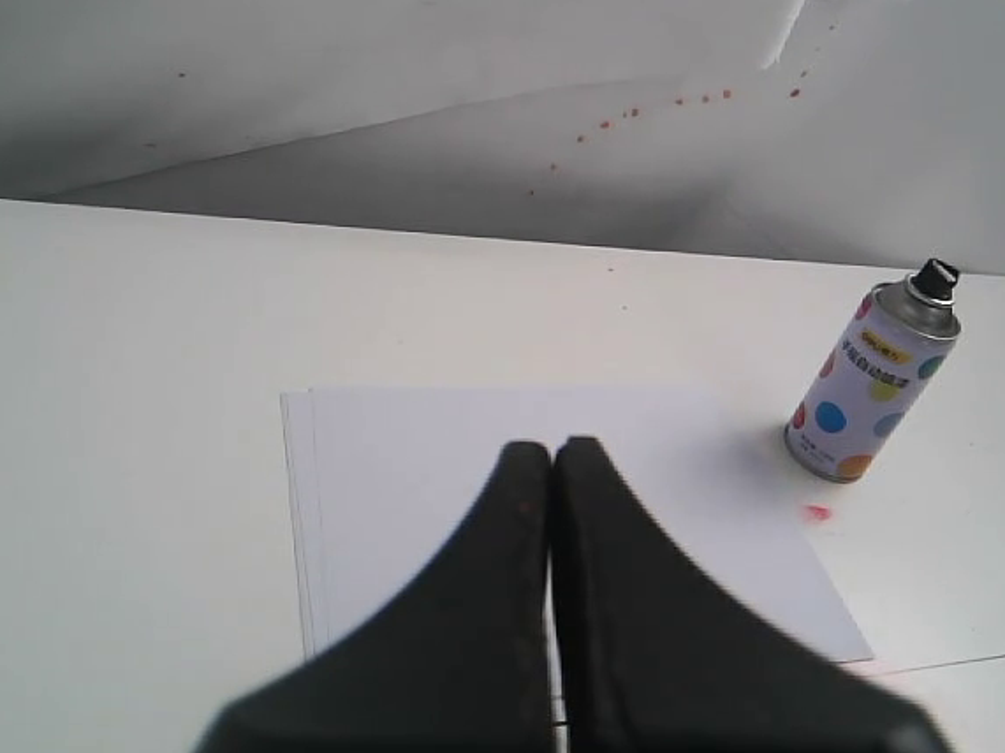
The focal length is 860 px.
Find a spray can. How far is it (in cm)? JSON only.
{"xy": [868, 386], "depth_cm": 56.2}
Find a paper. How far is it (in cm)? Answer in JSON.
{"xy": [391, 488], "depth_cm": 50.3}
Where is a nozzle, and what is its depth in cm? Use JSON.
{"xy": [935, 280], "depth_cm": 54.5}
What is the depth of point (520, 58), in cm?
71.6
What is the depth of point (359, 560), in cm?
46.2
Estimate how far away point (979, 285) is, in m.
0.922
